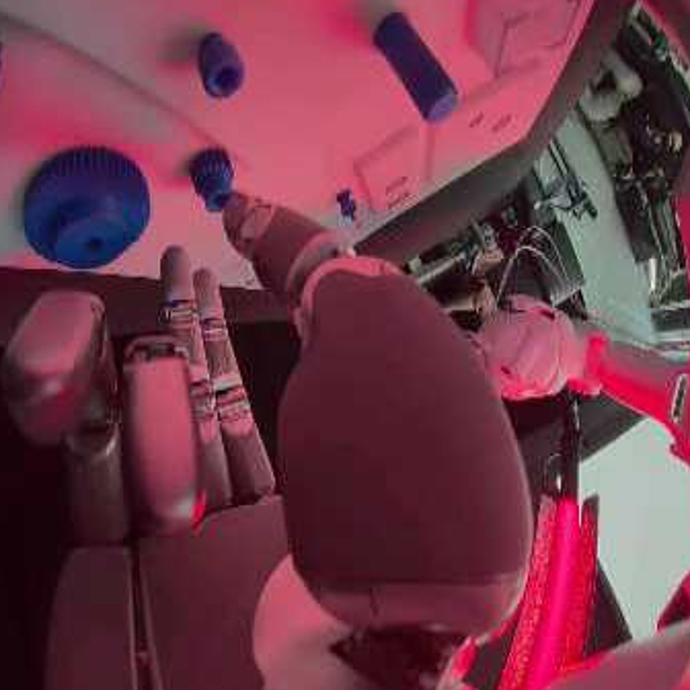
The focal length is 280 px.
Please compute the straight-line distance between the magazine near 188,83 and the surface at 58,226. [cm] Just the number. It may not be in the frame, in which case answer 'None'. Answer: None
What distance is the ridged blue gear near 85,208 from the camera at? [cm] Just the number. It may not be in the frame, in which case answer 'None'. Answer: 7.4
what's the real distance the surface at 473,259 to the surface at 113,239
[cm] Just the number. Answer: 158.6
